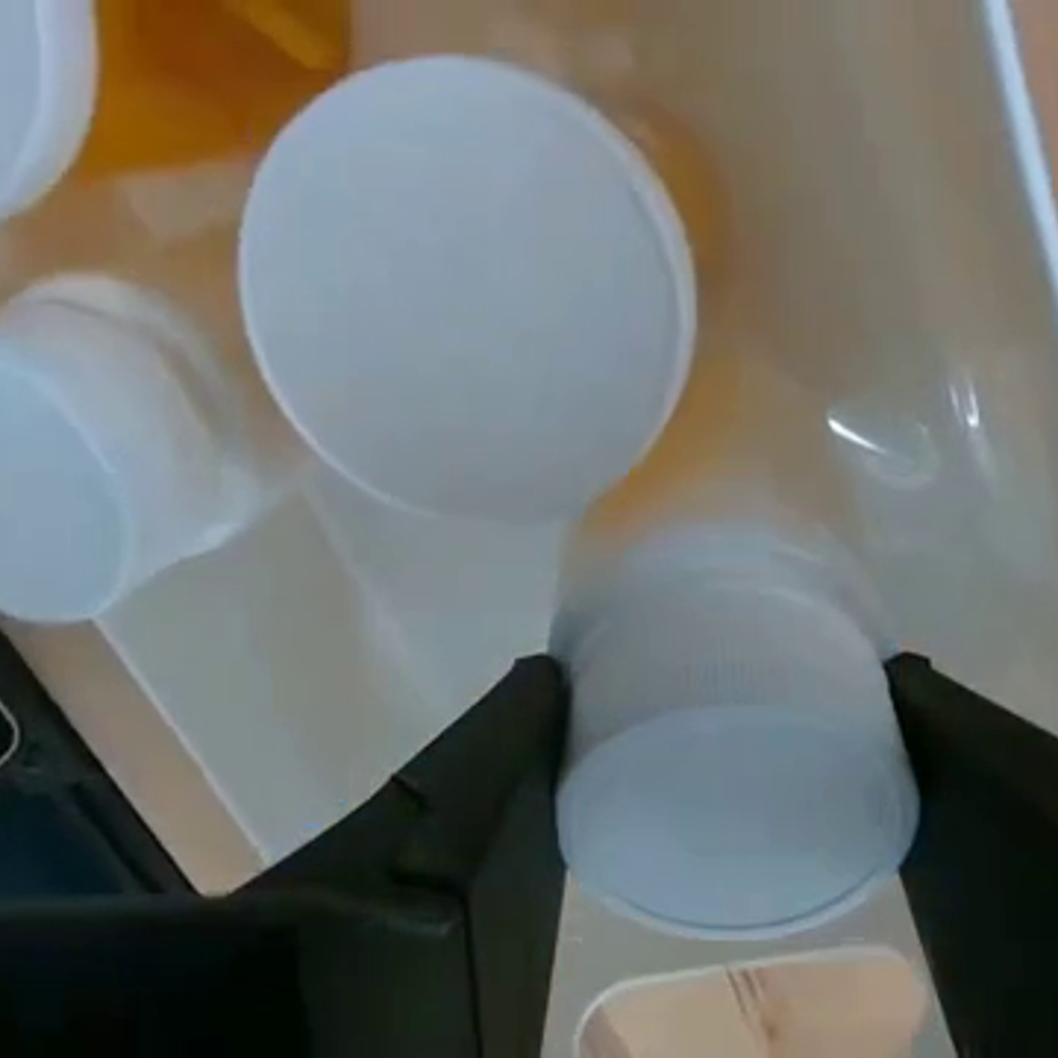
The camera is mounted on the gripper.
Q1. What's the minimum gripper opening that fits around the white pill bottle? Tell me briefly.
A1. 3.6 cm

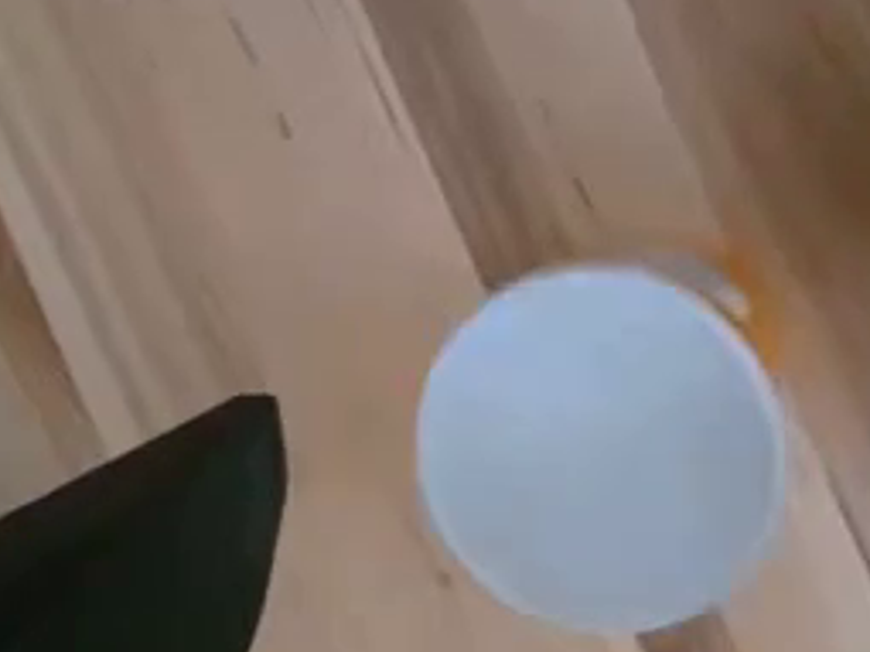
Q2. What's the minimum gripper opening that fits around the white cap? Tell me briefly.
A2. 4.6 cm

